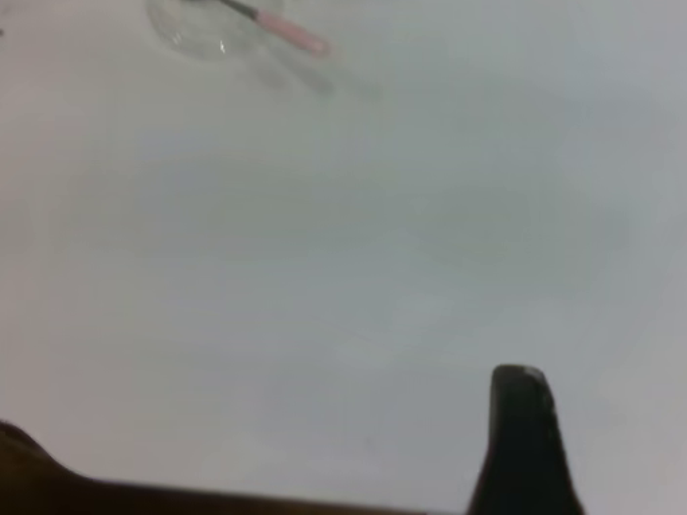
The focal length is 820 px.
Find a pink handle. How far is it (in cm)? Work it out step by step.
Location: (287, 30)
Edge pixels: (257, 16), (329, 52)
Span in the image = sqrt((329 - 257)^2 + (52 - 16)^2) = 80 px
Physical span: about 5.4 cm
Depth = focal length * physical span / span in the image = 820 * 5.4 / 80 = 55.4 cm
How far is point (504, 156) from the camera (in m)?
0.508
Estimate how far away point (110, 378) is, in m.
0.440
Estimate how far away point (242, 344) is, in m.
0.452
